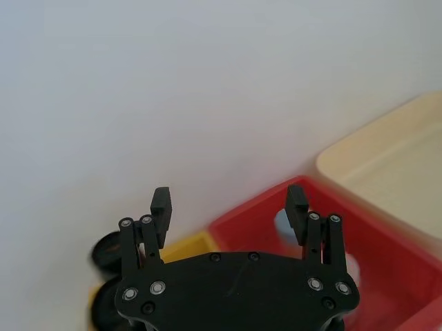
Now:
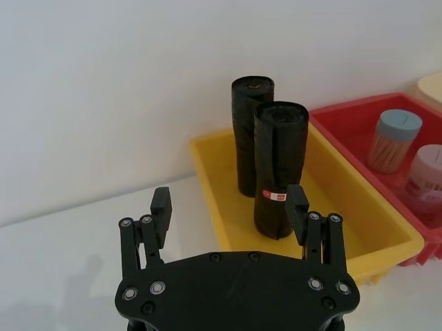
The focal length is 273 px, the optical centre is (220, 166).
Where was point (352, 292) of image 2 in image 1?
on the gripper
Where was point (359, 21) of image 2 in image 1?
[226, 131]
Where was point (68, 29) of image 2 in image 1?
out of view
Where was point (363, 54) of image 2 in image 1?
[246, 154]
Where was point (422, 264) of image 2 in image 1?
out of view
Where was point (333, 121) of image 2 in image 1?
[241, 222]
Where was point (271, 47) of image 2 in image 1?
[138, 185]
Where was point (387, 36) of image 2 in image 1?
[263, 132]
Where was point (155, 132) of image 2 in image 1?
[39, 301]
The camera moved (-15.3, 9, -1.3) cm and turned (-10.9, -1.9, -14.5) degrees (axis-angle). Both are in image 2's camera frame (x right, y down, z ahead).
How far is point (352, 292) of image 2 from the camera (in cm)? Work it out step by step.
Match in image 1: it moves with the camera, so can't triangulate
Estimated depth ~ 10.2 cm
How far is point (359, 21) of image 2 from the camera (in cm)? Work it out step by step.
Match in image 1: (226, 131)
Lens distortion: small
Corrected for the turn = (226, 131) rotated by (10.9, 1.9, 14.5) degrees = (251, 81)
Parallax in x = 251 - 359 = -108 px
Pixels from centre = 251 - 220 = 31 px
Depth = (focal length * move right - pixels from centre * move ahead) / parallax = (273 * (-15.3) - 31 * (-1.3)) / (-108) = (-4176.9 - (-40.3)) / (-108) = -4136.6 / (-108) = 38.3 cm
